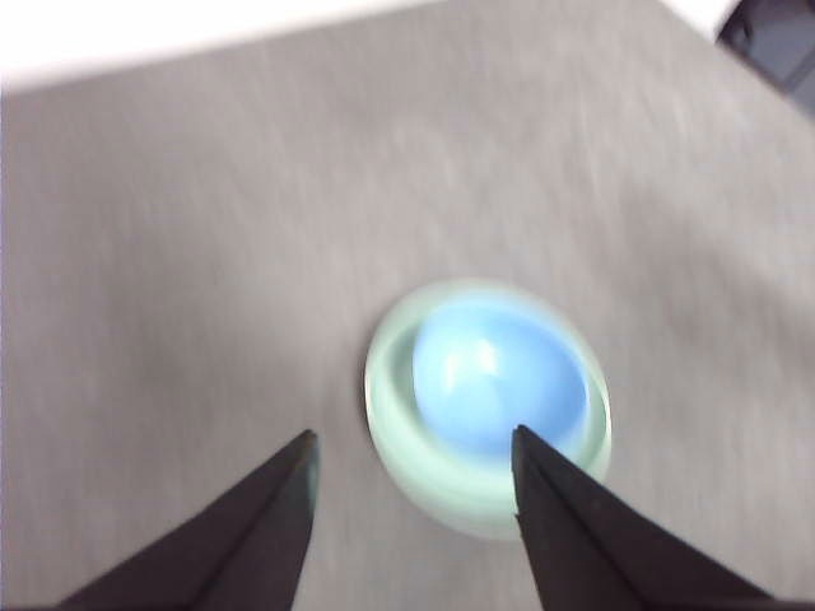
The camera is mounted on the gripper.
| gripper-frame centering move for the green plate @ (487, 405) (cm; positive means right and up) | (6, -17) |
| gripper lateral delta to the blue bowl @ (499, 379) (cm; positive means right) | 7 |
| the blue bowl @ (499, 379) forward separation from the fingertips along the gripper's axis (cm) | 33 |
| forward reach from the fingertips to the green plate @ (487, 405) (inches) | 12 |
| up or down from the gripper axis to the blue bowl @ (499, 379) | down |
